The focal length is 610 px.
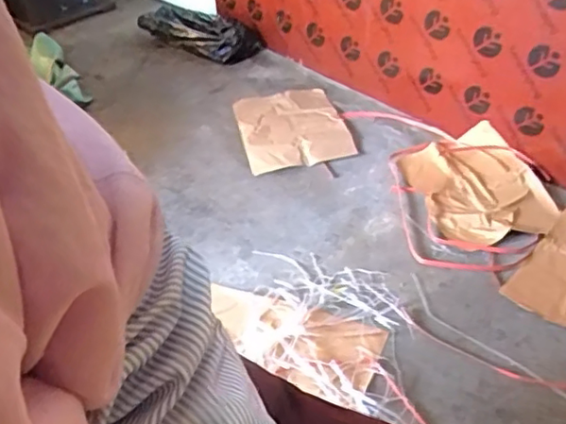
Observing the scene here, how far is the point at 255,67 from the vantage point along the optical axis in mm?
1923

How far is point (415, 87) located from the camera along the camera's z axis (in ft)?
5.224

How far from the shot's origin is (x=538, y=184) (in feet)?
4.487

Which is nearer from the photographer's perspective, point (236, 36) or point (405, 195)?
point (405, 195)

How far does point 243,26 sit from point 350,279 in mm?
1075

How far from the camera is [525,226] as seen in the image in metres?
1.288

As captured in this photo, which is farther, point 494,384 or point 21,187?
point 494,384

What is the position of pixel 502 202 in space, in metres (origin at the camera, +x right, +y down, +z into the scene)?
(0.483, -0.021, 1.355)

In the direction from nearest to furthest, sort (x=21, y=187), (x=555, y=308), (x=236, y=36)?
(x=21, y=187) < (x=555, y=308) < (x=236, y=36)

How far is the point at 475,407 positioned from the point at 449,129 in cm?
77.2

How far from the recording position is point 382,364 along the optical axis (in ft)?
3.409

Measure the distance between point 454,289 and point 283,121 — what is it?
0.704 m

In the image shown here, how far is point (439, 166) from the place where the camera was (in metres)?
1.476

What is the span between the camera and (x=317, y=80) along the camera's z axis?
1.844 m

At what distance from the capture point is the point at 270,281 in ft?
3.988

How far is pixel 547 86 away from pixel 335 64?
652 millimetres

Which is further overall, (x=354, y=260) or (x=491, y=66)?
(x=491, y=66)

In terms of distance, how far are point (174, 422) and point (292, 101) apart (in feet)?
4.971

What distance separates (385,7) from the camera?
152.9 centimetres

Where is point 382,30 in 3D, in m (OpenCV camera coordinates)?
(0.260, -0.475, 1.601)

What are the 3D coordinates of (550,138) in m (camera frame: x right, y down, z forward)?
(0.607, -0.167, 1.396)

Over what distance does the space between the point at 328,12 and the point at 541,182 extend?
0.730 metres

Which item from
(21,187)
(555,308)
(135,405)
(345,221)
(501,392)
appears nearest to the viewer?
(21,187)
